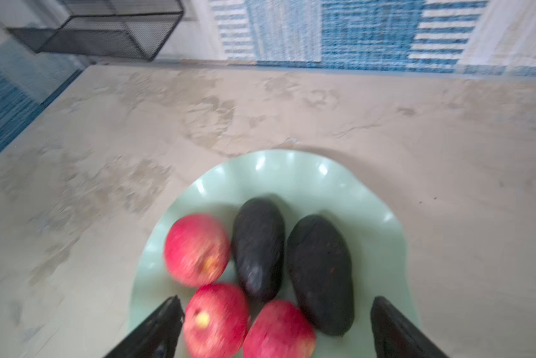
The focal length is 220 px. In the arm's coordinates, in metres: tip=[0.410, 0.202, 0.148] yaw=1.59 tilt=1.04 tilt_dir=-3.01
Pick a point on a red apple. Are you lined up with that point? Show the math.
Red apple: at (280, 339)
Where the gripper would land if lowered vertically: (294, 322)
Offset right in the image ≈ -0.009 m
Offset up in the image ≈ -0.010 m
Image right, in the arm's axes = (cos(yaw), sin(yaw)) = (cos(1.59), sin(1.59)) = (-0.019, 1.000)
Image up, in the arm's axes = (-sin(yaw), cos(yaw)) = (-1.000, -0.019)
Move = offset right * image right + offset up * image up = -0.009 * (-0.019, 1.000) + (-0.010) * (-1.000, -0.019) = (0.010, -0.009) m
Target = tip + move = (0.410, 0.202) + (0.010, -0.009) = (0.420, 0.193) m
Length of the move = sqrt(0.010^2 + (-0.009)^2) = 0.013 m
Lined up (within 0.02 m)? 0.013 < 0.02, so yes
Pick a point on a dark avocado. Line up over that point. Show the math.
Dark avocado: at (318, 260)
Where the gripper would land if lowered vertically: (294, 322)
Offset right in the image ≈ 0.023 m
Offset up in the image ≈ 0.041 m
Image right, in the arm's axes = (cos(yaw), sin(yaw)) = (cos(1.59), sin(1.59)) = (-0.019, 1.000)
Image up, in the arm's axes = (-sin(yaw), cos(yaw)) = (-1.000, -0.019)
Move = offset right * image right + offset up * image up = 0.023 * (-0.019, 1.000) + 0.041 * (-1.000, -0.019) = (-0.041, 0.022) m
Target = tip + move = (0.410, 0.202) + (-0.041, 0.022) = (0.369, 0.224) m
Length of the move = sqrt((-0.041)^2 + 0.022^2) = 0.047 m
Lined up before moving (within 0.02 m)? 0.047 >= 0.02, so no
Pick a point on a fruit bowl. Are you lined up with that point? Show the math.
Fruit bowl: at (308, 183)
Where the gripper would land if lowered vertically: (294, 322)
Offset right in the image ≈ 0.020 m
Offset up in the image ≈ 0.117 m
Image right, in the arm's axes = (cos(yaw), sin(yaw)) = (cos(1.59), sin(1.59)) = (-0.019, 1.000)
Image up, in the arm's axes = (-sin(yaw), cos(yaw)) = (-1.000, -0.019)
Move = offset right * image right + offset up * image up = 0.020 * (-0.019, 1.000) + 0.117 * (-1.000, -0.019) = (-0.117, 0.018) m
Target = tip + move = (0.410, 0.202) + (-0.117, 0.018) = (0.293, 0.220) m
Length of the move = sqrt((-0.117)^2 + 0.018^2) = 0.118 m
Lined up (within 0.02 m)? 0.118 >= 0.02, so no
